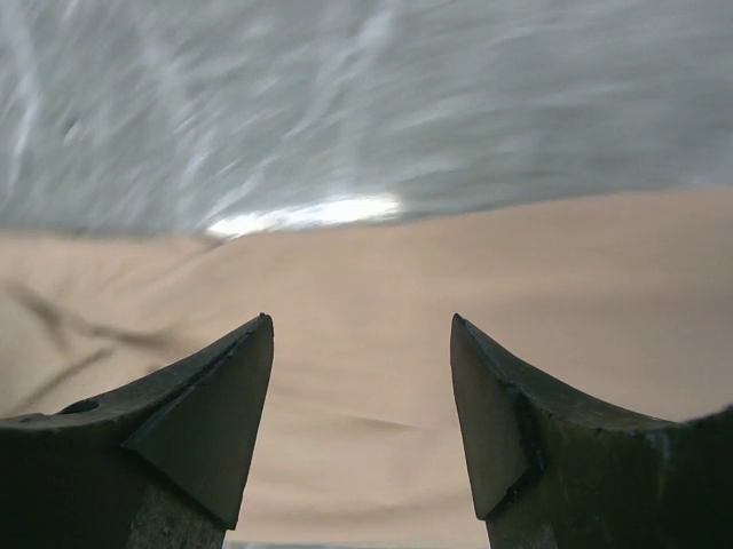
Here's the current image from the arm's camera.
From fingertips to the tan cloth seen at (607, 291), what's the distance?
15.5 centimeters, roughly.
